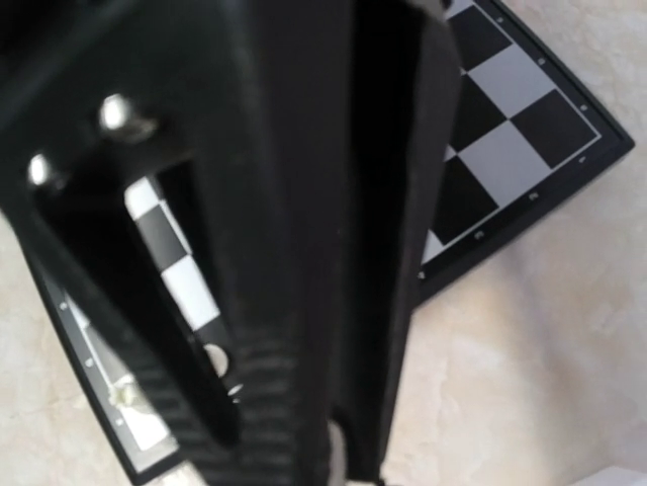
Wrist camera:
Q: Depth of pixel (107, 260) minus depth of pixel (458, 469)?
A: Approx. -5 inches
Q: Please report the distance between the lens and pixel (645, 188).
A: Approx. 9 inches
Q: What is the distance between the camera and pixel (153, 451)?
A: Approx. 8 inches
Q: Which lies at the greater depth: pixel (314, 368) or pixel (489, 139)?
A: Pixel (489, 139)
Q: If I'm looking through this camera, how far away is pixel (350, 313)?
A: Approx. 3 inches
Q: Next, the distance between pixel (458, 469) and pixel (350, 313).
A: Approx. 6 inches
